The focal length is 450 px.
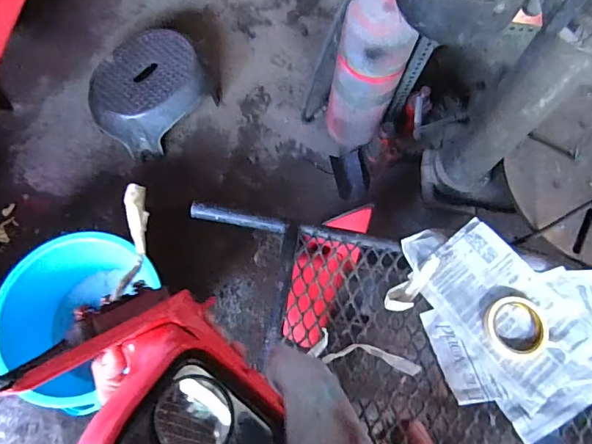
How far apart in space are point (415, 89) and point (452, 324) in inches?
30.82

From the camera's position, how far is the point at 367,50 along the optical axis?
3.336 ft

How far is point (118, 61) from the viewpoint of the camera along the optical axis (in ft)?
4.366

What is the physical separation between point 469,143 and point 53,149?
129.5 centimetres

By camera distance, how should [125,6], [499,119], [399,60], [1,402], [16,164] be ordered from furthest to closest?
[125,6]
[16,164]
[1,402]
[399,60]
[499,119]

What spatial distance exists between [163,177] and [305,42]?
2.441 feet

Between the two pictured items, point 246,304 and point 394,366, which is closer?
point 394,366

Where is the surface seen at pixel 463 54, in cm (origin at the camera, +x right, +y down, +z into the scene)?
(60.9, -60.9, 161.7)

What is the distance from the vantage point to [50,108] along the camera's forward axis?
1542 mm

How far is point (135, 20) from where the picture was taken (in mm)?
1707

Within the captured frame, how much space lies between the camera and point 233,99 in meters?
1.558

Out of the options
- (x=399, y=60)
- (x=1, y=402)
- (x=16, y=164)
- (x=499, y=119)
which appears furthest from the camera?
(x=16, y=164)

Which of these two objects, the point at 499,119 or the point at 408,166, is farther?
the point at 408,166

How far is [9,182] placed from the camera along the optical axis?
1.458 m

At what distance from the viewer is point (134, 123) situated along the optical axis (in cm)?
130.8

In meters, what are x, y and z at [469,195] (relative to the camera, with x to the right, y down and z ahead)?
(0.381, -0.060, 1.000)

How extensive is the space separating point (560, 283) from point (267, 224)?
536mm

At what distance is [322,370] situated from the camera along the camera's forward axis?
37.2cm

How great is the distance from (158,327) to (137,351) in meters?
0.021

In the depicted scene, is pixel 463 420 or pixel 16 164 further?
pixel 16 164

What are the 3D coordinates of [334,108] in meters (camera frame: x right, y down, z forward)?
(0.114, -0.340, 1.335)

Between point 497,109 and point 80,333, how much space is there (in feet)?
2.296

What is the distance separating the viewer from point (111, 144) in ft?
4.822
